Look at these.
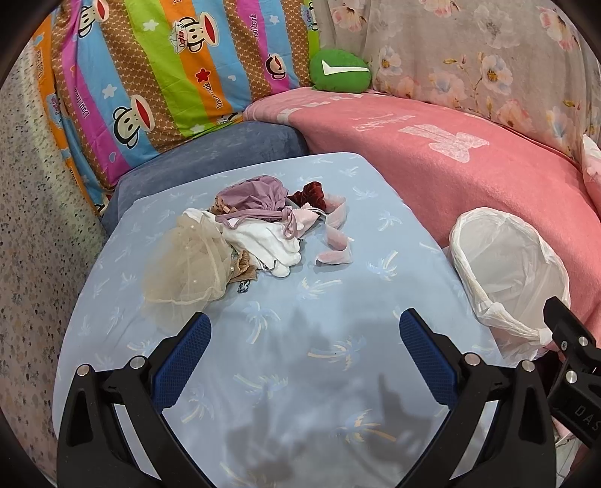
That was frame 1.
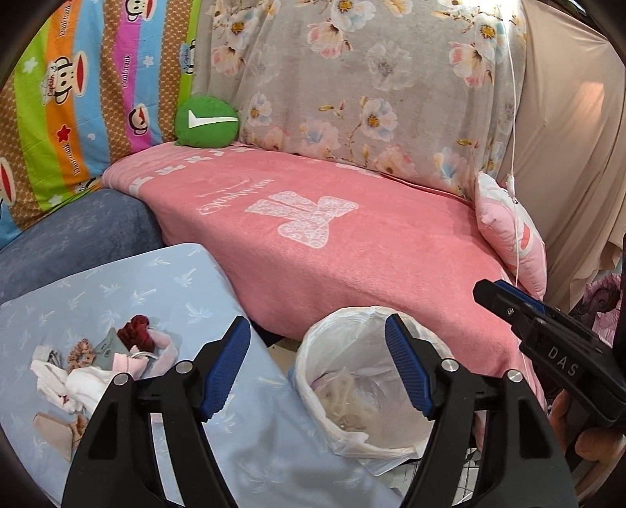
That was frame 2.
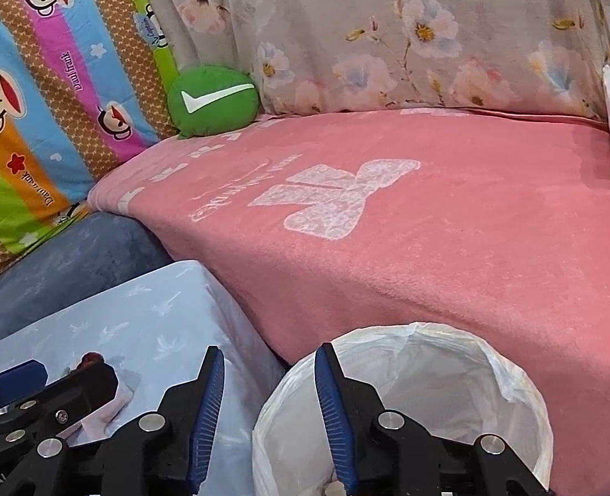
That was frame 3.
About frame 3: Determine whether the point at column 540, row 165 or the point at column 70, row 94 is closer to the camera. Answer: the point at column 540, row 165
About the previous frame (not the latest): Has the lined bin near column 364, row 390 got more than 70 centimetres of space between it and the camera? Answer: no
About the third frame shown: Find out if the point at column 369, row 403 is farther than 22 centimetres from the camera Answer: no
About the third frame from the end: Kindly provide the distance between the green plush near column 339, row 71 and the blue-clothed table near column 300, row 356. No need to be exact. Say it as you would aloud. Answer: one hundred thirty-five centimetres
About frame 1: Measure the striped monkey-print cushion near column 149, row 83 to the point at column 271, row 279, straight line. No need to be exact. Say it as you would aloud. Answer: ninety-five centimetres
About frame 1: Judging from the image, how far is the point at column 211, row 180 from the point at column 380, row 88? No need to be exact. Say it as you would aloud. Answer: one hundred eleven centimetres
